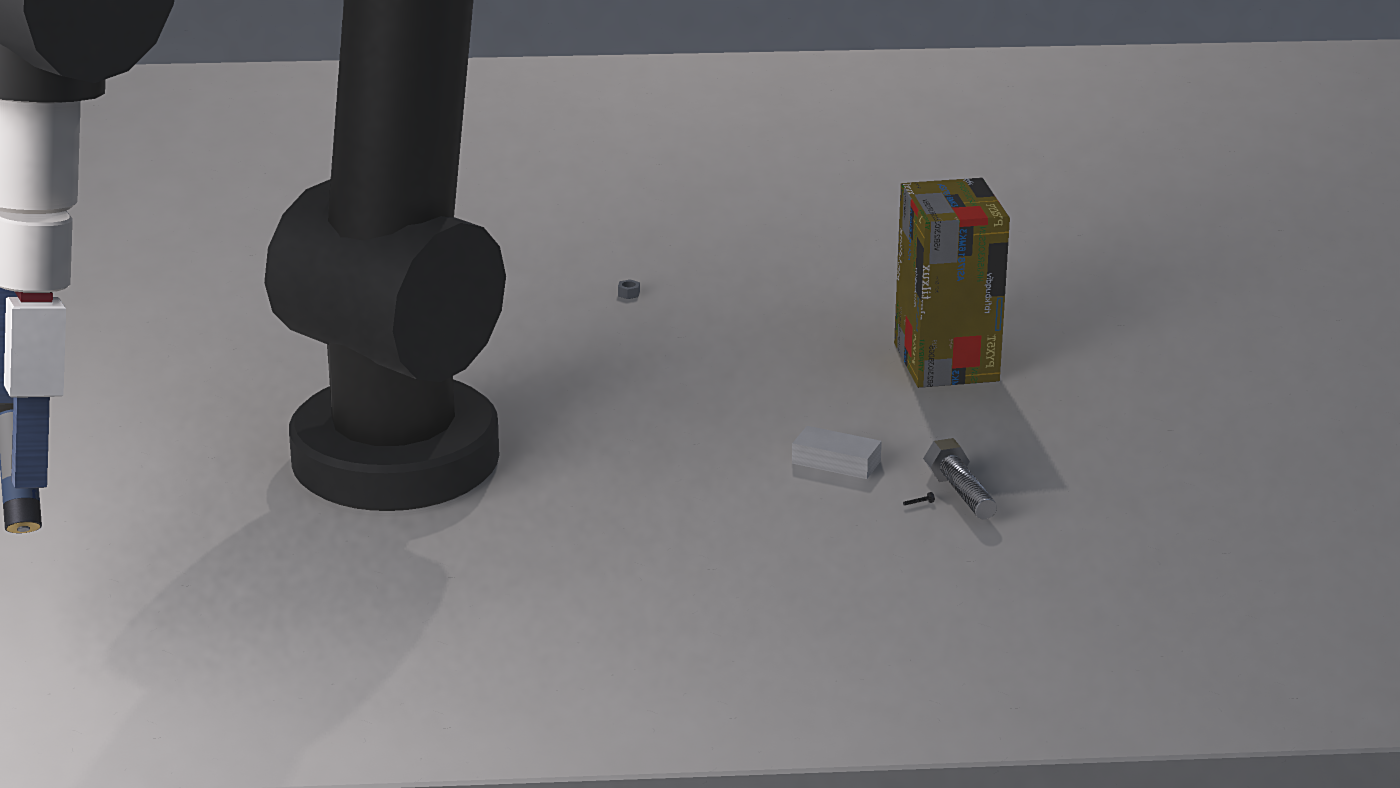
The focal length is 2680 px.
Depth reading at the block @ [836, 452] in feet? Tell me briefly.
Answer: Estimated at 6.0 ft.
I want to know how far the bolt @ [959, 476] is from the block @ [836, 452]. [feet] Tell me briefly.
Answer: Somewhere around 0.3 ft.
Is distance camera to the bolt @ [959, 476] smaller than 8 ft? (yes/no)
Answer: yes
depth of the box @ [951, 281]
[feet] Tell me briefly.
Answer: 6.2 ft.
please estimate depth for the spot at pixel [385, 165]
[feet] Tell me briefly.
Answer: The camera is 5.6 ft from the spot at pixel [385, 165].
Would you say the spot at pixel [683, 537] is behind the nut @ [628, 289], depth-wise, from the camera's view? (yes/no)
Answer: no
depth from camera for the spot at pixel [712, 561]
[feet] Tell me briefly.
Answer: The depth is 5.7 ft.
